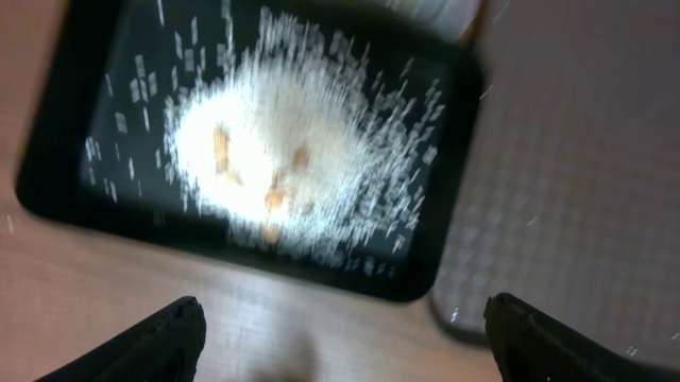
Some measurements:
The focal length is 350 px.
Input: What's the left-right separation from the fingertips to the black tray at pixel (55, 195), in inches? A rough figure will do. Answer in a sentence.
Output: The off-center distance of the black tray at pixel (55, 195) from the gripper centerline is 8 inches to the left.
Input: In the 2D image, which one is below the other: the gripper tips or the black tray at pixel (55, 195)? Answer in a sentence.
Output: In the 2D image, the gripper tips are below the black tray at pixel (55, 195).
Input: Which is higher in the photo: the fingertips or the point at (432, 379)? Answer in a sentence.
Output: In the photo, the fingertips appear higher than the point at (432, 379).
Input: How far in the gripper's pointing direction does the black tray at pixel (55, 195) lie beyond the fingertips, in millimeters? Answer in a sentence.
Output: Moving straight along its axis, the tool tip reaches the level of the black tray at pixel (55, 195) after 133 millimeters.
